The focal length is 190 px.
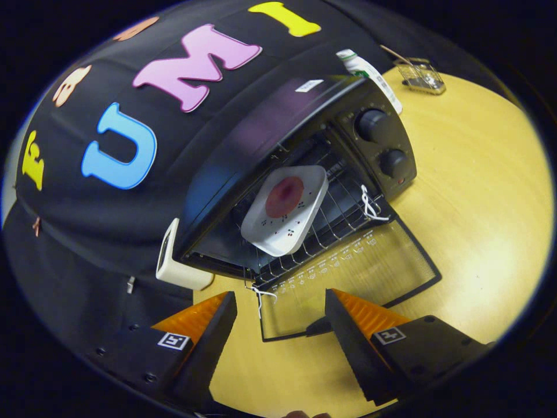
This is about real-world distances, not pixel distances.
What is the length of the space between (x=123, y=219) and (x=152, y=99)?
58.3cm

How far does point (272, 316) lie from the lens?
0.285 meters

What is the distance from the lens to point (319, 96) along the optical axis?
14.3 centimetres

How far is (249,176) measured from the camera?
0.547 ft

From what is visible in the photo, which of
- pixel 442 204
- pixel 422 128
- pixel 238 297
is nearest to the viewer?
pixel 442 204

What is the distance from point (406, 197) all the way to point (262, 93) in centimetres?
57.1

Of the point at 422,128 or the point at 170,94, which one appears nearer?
the point at 422,128

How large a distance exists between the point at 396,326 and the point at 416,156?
30.9cm

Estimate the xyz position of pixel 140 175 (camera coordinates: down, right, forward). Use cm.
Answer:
(-15.3, -52.7, 57.9)

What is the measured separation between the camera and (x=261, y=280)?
0.975 feet

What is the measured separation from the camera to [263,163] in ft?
0.523

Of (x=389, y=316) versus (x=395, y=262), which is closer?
(x=389, y=316)

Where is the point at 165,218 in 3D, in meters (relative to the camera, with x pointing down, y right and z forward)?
(0.042, -0.485, 0.711)

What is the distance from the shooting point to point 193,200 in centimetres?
26.9

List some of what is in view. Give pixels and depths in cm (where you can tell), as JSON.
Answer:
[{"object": "square white plate", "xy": [284, 212], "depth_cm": 28.0}, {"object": "wire rack", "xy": [333, 220]}, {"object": "oven door", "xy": [362, 273], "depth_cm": 22.8}, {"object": "small wire basket", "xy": [423, 75]}]

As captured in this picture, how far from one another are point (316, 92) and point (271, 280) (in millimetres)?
308

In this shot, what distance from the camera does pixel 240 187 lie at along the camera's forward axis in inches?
6.81

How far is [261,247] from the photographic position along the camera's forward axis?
264 millimetres
